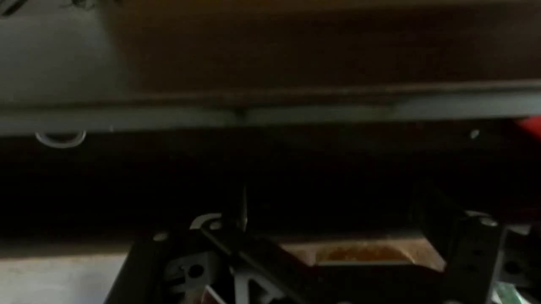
[INFO] pixel x=463, y=266 distance to camera (m): 0.086
[INFO] line length pixel x=495, y=239 to pixel x=128, y=289 (m): 0.115
[INFO] viewer distance to pixel x=495, y=239 (m): 0.103
[INFO] pixel x=229, y=242 depth (m): 0.103
[INFO] pixel x=463, y=266 ↔ pixel x=229, y=242 distance (m): 0.069
